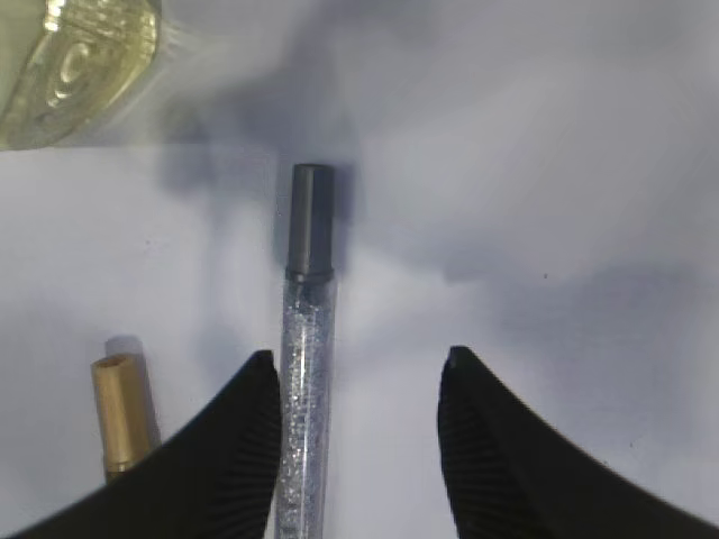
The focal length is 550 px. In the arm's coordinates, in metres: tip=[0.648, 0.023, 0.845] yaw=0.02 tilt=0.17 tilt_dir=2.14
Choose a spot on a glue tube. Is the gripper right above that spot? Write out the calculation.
Glue tube: at (306, 372)
Going straight down, the gripper lands at: (367, 291)
Error right in the picture ≈ -0.017 m
Error up in the picture ≈ -0.022 m
Picture right, in the arm's axes = (cos(yaw), sin(yaw)) = (cos(0.02), sin(0.02)) = (1.000, 0.020)
Picture up, in the arm's axes = (-sin(yaw), cos(yaw)) = (-0.020, 1.000)
Move = error right × picture right + error up × picture up = -0.017 × (1.000, 0.020) + (-0.022) × (-0.020, 1.000) = (-0.017, -0.022) m
New position = tip + move = (0.648, 0.023) + (-0.017, -0.022) = (0.631, 0.001) m
Length of the move = √((-0.017)² + (-0.022)²) = 0.028 m
Lined up (within 0.02 m)? 0.028 ≥ 0.02, so no
